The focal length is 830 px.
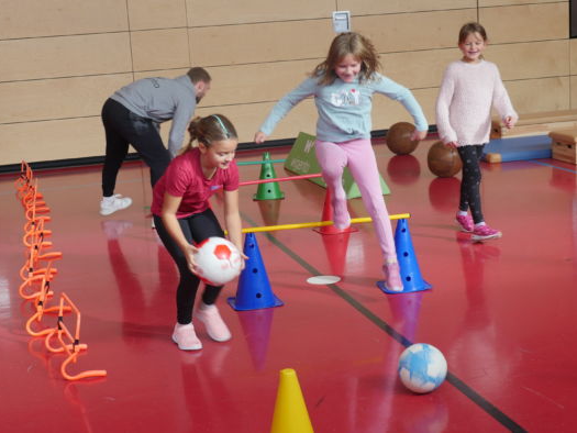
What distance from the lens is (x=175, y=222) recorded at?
3.82 metres

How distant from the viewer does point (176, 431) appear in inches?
124

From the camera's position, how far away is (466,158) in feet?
19.3

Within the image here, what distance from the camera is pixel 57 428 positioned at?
3.25 m

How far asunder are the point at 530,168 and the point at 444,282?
4.29 meters

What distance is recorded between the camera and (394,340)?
4.02m

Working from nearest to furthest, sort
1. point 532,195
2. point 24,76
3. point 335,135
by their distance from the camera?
point 335,135
point 532,195
point 24,76

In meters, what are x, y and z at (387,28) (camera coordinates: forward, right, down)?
(12.12, 1.43, -2.73)

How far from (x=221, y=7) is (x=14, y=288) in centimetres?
712

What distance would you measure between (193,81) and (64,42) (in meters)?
5.57

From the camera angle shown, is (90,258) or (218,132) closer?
(218,132)

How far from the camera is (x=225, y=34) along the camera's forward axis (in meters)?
11.7

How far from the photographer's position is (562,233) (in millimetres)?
5935

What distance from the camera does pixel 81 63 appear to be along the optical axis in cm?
1124

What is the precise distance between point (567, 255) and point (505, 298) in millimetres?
1007

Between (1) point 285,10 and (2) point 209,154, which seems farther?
(1) point 285,10

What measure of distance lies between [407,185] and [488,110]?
2.56 m

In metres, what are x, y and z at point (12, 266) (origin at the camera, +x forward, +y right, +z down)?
(6.00, -2.00, 0.36)

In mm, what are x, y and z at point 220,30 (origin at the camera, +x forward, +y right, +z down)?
(11639, -953, -2605)

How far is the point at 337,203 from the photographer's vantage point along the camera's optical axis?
17.3ft

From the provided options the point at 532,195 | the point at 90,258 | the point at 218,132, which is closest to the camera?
the point at 218,132

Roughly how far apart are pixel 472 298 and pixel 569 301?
51 centimetres
